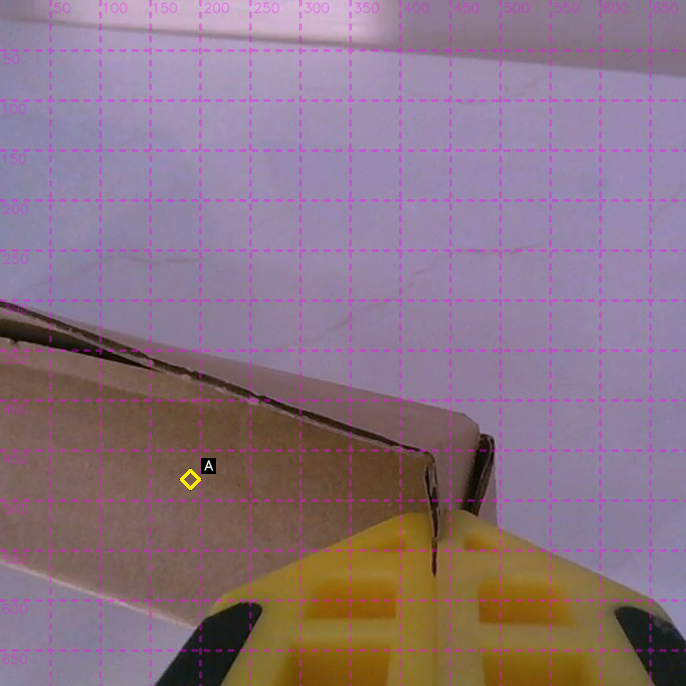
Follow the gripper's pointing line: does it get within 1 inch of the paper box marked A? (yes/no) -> No
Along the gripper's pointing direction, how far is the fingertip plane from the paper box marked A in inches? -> 1.1
